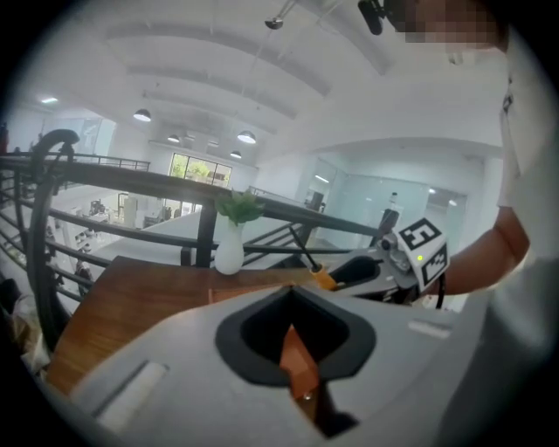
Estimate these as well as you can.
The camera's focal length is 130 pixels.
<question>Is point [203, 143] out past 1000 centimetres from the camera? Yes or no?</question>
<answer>No.</answer>
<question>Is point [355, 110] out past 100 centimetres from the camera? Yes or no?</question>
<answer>Yes.</answer>
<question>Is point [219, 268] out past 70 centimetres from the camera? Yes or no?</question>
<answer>No.</answer>
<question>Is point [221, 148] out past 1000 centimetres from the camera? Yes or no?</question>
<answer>No.</answer>
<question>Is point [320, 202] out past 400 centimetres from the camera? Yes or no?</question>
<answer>No.</answer>
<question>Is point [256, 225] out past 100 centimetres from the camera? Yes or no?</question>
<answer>Yes.</answer>
